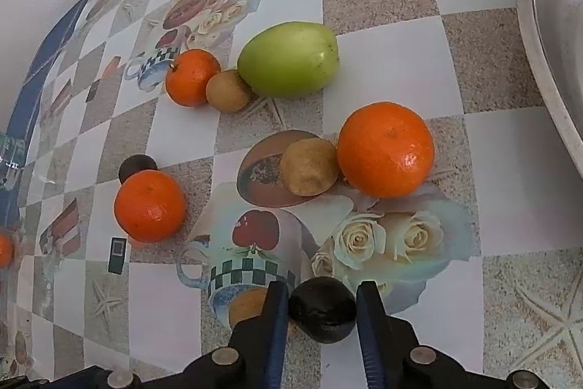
**Moving your eyes upward from the bottom of the picture, which do you hit first: the dark fruit at (323, 309) or the oranges?**
The dark fruit

**Rotating the picture 90 degrees counterclockwise, which would sit farther left, the dark fruit at (323, 309) or the oranges?**
The oranges

